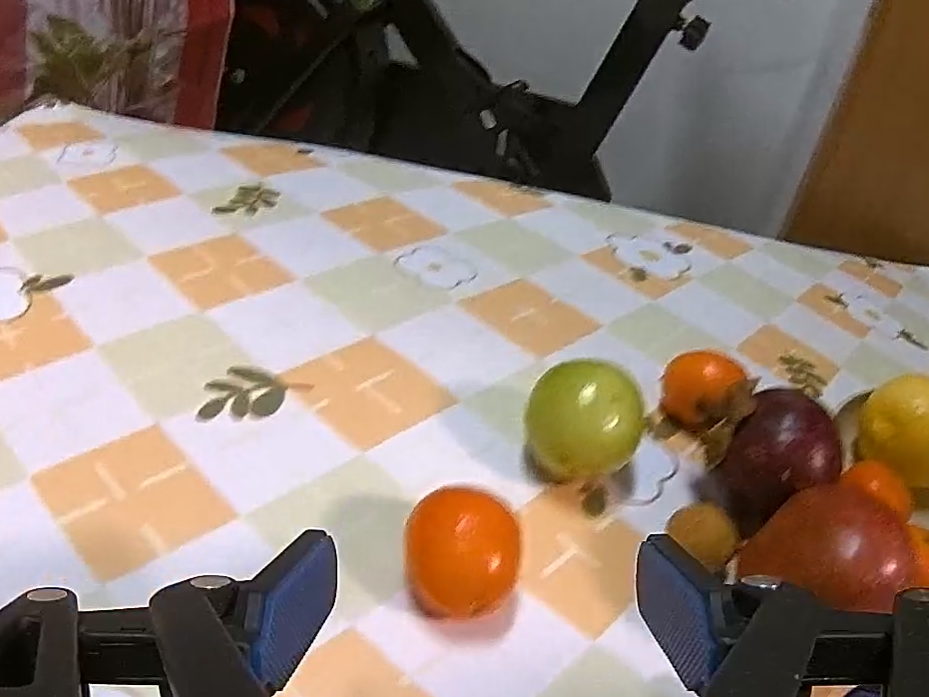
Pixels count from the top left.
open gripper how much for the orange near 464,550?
36 mm.

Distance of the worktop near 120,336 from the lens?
297 mm.

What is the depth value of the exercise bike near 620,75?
1004 mm.

